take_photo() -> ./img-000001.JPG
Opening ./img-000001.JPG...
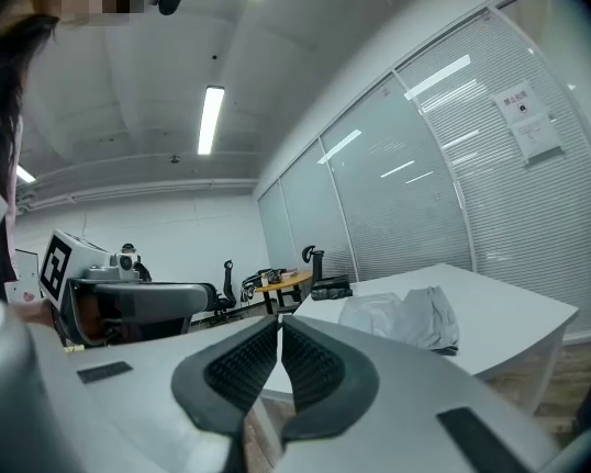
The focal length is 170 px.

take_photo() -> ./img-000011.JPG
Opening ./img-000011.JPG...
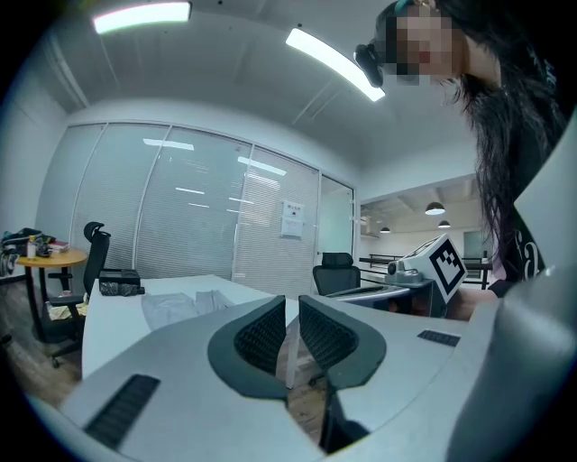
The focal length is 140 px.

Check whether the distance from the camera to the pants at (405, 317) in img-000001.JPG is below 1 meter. yes
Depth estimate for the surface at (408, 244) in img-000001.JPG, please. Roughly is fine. around 1.3 meters
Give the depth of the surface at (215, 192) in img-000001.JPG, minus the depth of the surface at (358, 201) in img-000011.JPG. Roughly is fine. 0.7 meters
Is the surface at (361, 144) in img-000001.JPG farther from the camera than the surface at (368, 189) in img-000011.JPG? no
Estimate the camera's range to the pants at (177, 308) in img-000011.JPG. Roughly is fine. around 0.5 meters
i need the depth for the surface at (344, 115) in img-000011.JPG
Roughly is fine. around 2.1 meters
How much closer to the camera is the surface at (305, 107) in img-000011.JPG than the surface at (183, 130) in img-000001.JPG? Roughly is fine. 0.7 meters
